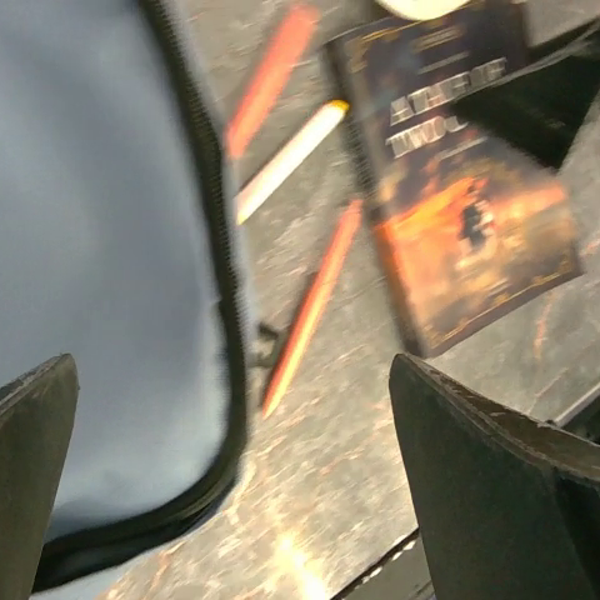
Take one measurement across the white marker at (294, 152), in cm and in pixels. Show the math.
True span ≈ 9.3 cm
Edges: (237, 212), (343, 102)
Apparent span = √((343 − 237)² + (212 − 102)²) = 153 px
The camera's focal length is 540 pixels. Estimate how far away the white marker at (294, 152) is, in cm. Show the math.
Depth = focal length × true span ÷ apparent span = 540 × 9.3 ÷ 153 = 32.8 cm
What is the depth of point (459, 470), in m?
0.103
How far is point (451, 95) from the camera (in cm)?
33.6
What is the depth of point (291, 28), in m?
0.306
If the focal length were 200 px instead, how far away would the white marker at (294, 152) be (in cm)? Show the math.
Depth = focal length × true span ÷ apparent span = 200 × 9.3 ÷ 153 = 12.2 cm
